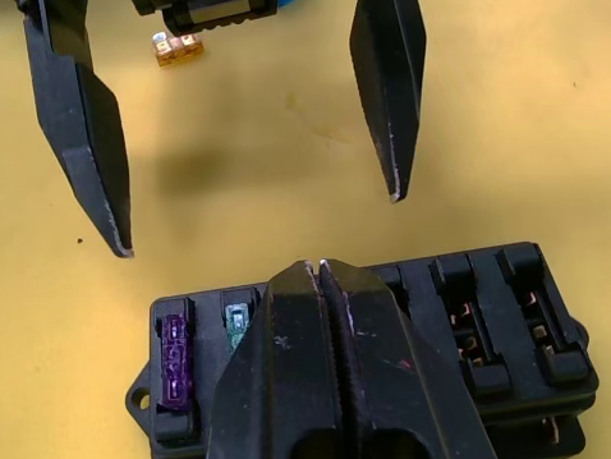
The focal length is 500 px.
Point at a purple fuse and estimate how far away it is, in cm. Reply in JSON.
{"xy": [177, 350], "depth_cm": 10.8}
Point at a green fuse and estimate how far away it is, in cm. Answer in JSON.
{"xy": [237, 312], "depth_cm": 11.3}
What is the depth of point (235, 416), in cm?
6.1
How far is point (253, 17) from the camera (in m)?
0.154
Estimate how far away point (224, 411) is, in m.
0.062
